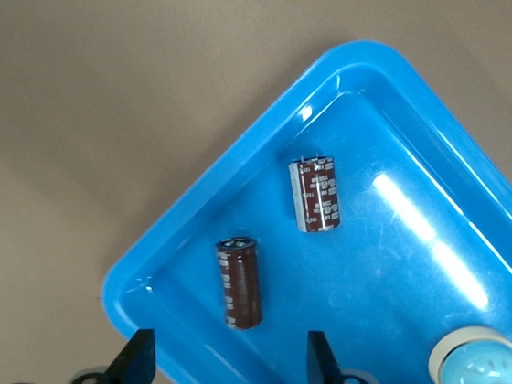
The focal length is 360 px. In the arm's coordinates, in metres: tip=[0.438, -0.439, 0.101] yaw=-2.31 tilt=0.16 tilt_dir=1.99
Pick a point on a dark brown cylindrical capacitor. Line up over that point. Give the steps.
Dark brown cylindrical capacitor: pixel (236, 251)
Spot straight below the gripper: (244, 286)
Gap right in the picture ≈ -0.005 m
Gap up in the picture ≈ 0.025 m
Picture right, in the arm's axes = (cos(yaw), sin(yaw)) = (cos(-2.31), sin(-2.31)) = (-0.674, -0.739)
Picture up, in the arm's axes = (-sin(yaw), cos(yaw)) = (0.739, -0.674)
Move = gap right × picture right + gap up × picture up = -0.005 × (-0.674, -0.739) + 0.025 × (0.739, -0.674) = (0.022, -0.013) m
Goal = tip + move = (0.438, -0.439) + (0.022, -0.013) = (0.460, -0.452) m
Length of the move = √(0.022² + (-0.013)²) = 0.026 m
Lined up before moving (within 0.02 m)? 0.026 ≥ 0.02, so no
